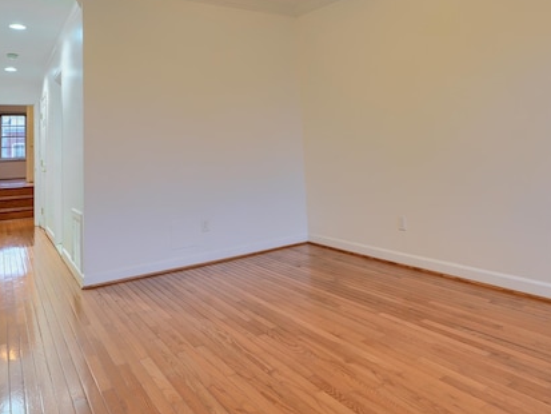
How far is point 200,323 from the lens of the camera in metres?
2.67

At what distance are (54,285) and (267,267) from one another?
189 centimetres

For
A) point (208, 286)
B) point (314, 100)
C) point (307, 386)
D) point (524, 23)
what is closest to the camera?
point (307, 386)

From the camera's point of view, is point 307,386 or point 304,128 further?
point 304,128

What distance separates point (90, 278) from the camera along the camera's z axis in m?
3.46

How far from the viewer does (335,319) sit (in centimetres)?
266

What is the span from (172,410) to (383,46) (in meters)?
3.38

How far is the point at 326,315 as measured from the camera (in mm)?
2728

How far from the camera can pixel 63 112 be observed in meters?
4.36

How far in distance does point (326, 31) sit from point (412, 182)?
6.29 feet

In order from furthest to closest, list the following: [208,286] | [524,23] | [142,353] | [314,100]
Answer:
[314,100]
[208,286]
[524,23]
[142,353]

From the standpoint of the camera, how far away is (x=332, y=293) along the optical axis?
3159 mm

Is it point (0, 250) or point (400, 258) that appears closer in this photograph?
point (400, 258)

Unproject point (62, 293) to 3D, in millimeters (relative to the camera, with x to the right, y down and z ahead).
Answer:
(-1742, 696, 3334)

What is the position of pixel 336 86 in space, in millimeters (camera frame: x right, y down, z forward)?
(653, -1288, 4242)

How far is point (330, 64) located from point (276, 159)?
1.18m

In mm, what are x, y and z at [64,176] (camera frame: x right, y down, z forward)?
(-2316, -336, 4403)

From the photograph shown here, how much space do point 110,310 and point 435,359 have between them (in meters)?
2.15

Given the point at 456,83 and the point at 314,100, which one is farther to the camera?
the point at 314,100

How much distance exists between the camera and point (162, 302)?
3.07 metres

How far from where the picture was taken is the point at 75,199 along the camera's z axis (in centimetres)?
379

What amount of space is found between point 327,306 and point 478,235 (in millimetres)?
1362

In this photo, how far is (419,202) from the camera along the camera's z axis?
3607 mm
